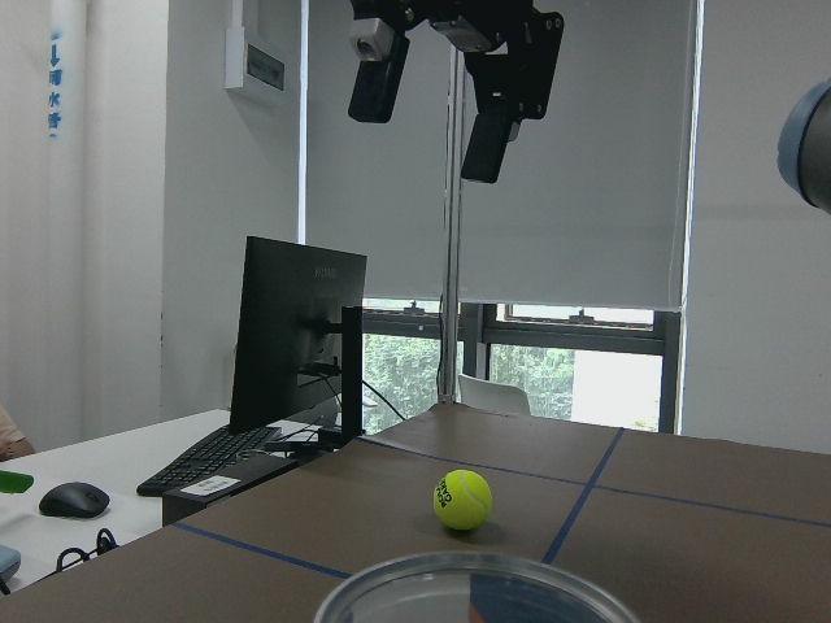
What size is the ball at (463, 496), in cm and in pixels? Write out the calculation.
Real size ≈ 6.6 cm
Edge pixels: (463, 470), (463, 530)
Apparent size = 530 - 470 = 60 px
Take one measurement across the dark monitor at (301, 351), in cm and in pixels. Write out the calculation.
Real size ≈ 31.0 cm
Edge pixels: (296, 414), (311, 247)
Apparent size = sqrt((311 - 296)^2 + (414 - 247)^2) = 168 px
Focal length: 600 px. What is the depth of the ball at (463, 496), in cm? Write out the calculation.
Distance = focal length * real size / apparent size = 600 * 6.6 / 60 = 66.0 cm
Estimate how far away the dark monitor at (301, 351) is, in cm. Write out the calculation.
Distance = focal length * real size / apparent size = 600 * 31.0 / 168 = 110.7 cm
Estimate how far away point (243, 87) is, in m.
2.419
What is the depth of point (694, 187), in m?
2.178
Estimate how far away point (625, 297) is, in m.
2.349
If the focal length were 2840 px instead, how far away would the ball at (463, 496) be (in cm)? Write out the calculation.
Distance = focal length * real size / apparent size = 2840 * 6.6 / 60 = 312.4 cm
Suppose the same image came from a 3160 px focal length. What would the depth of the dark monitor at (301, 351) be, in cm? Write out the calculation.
Distance = focal length * real size / apparent size = 3160 * 31.0 / 168 = 583.1 cm
